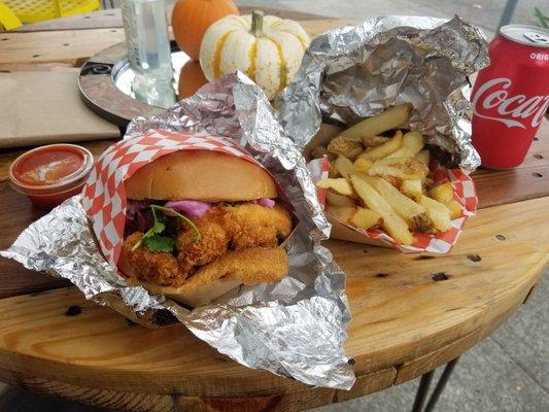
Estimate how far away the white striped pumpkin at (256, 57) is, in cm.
53.8
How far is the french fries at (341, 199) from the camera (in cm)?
37.3
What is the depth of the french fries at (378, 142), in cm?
41.5
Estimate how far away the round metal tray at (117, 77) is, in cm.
56.4
